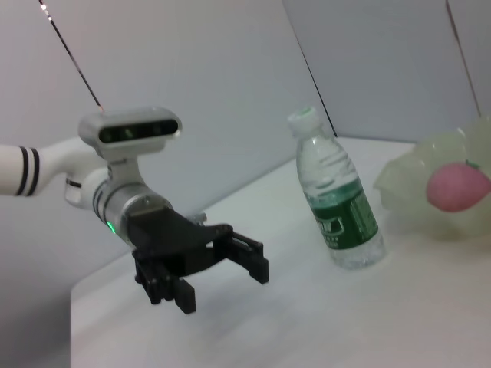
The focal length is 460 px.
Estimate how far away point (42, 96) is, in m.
0.80
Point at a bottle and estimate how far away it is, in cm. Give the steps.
Location: (327, 175)
Opposite edges: (299, 111), (365, 265)
Span in the image = sqrt((365 - 299)**2 + (265 - 111)**2) = 168 px
True span ~ 18.0 cm
Distance from the camera = focal length * true span / span in the image = 460 * 18.0 / 168 = 49.3 cm
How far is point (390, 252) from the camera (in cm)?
51.0
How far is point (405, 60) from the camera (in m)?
0.69
